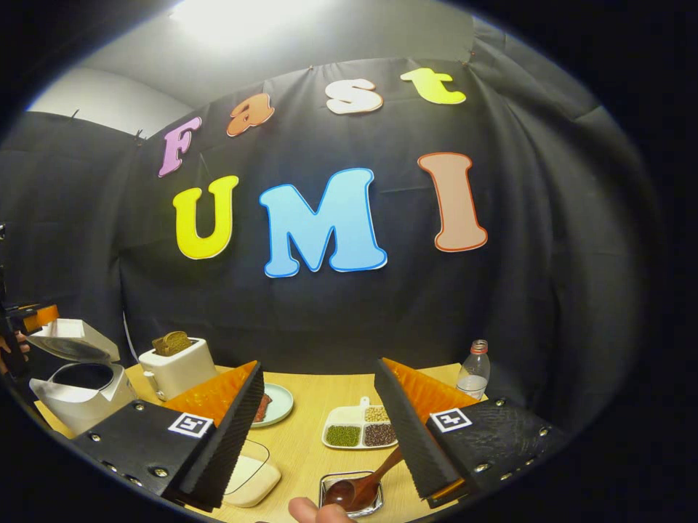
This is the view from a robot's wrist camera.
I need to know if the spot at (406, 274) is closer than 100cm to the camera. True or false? True
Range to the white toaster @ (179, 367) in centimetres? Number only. 40.6
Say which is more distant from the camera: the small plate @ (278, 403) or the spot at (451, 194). spot at (451, 194)
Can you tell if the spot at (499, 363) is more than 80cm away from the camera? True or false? False
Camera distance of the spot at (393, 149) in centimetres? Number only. 56.8
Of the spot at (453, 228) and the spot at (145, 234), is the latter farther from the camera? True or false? True
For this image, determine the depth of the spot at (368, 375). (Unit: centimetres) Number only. 59.1
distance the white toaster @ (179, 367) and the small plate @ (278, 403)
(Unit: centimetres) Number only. 27.4
